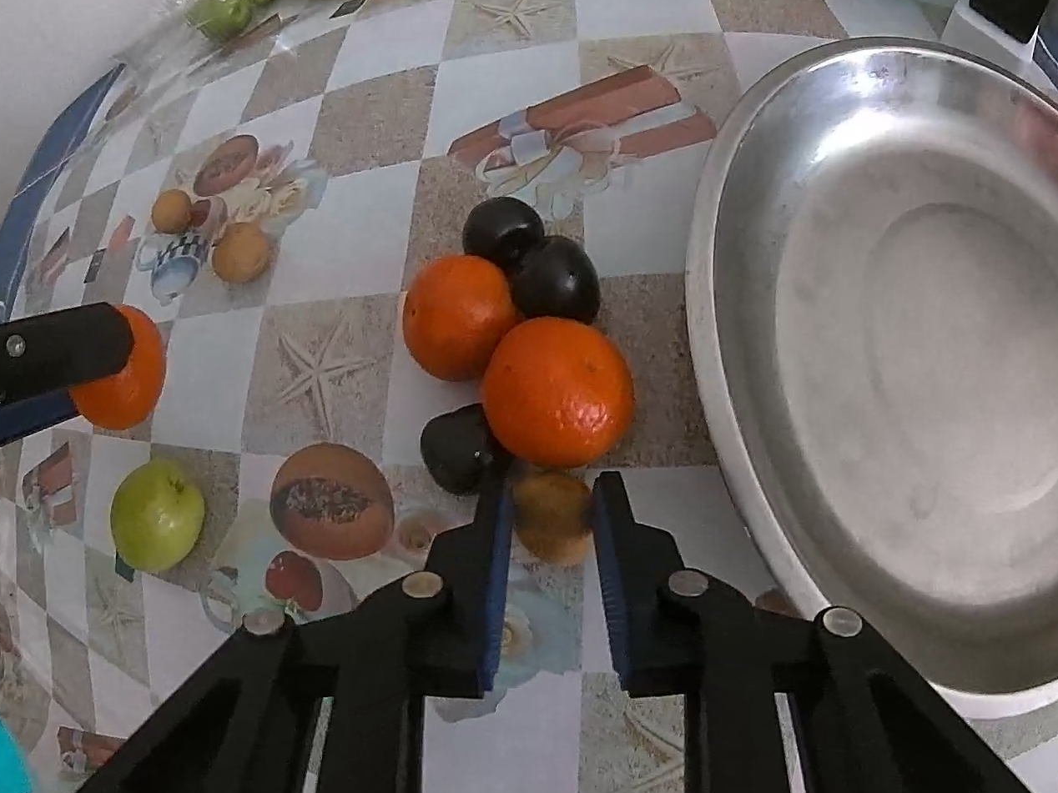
**Question:** From where this photo was taken, how far away is the small brown fruit at (170,213) (mm)? A rough figure will do.
**Answer:** 211

**Question:** Measure the width of the orange at (559,399) from the image. (Unit: mm) A rough figure will do.
**Answer:** 38

**Question:** Tell me the distance from the viewpoint to the steel bowl at (939,327). (Unit: mm) A rough figure will do.
**Answer:** 136

